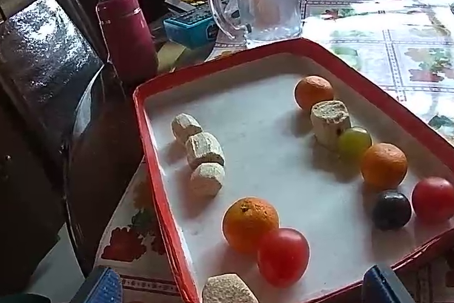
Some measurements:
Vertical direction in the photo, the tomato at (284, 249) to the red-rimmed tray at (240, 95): up.
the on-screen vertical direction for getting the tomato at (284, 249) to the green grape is up
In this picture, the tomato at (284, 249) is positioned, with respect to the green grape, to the left.
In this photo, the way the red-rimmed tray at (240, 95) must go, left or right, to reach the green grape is right.
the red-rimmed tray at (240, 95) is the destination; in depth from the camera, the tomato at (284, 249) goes farther
